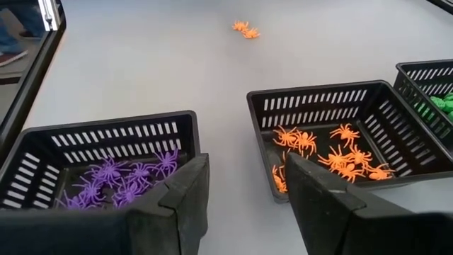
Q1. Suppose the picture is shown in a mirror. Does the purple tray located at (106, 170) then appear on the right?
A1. Yes

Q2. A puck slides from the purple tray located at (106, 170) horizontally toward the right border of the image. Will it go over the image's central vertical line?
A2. Yes

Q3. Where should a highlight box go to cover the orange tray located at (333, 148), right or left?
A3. Right

